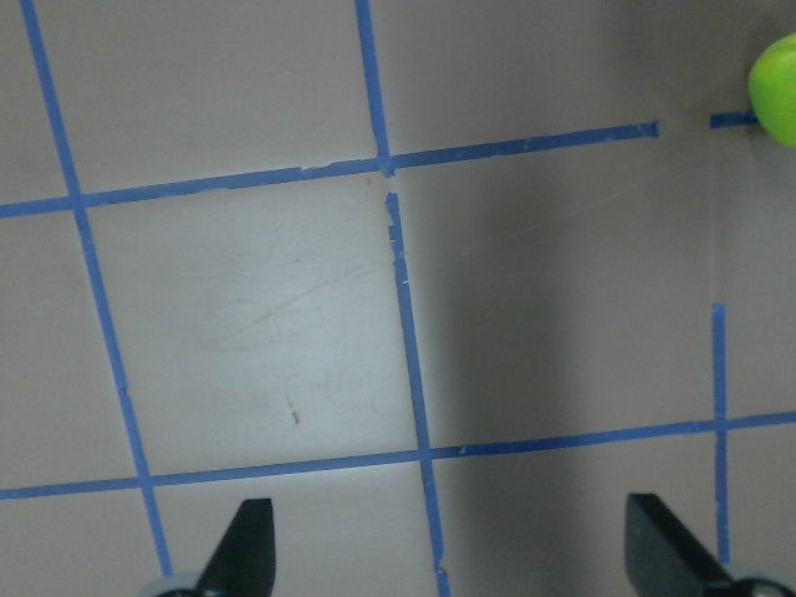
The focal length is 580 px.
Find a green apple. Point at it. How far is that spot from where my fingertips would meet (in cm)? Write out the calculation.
Where the fingertips would meet: at (446, 507), depth ≈ 16.0 cm
Green apple: at (772, 77), depth ≈ 36.6 cm
Forward = object depth − fingertip depth = 36.6 − 16.0 = 20.6 cm
Right of the fingertips ≈ 22.5 cm
Down from the fingertips ≈ -20.0 cm
Distance = √(forward² + right² + down²) = √(20.6² + 22.5² + (-20.0)²) = 36.5 cm
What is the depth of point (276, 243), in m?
0.442
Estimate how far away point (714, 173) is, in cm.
42.2
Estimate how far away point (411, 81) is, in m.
0.413
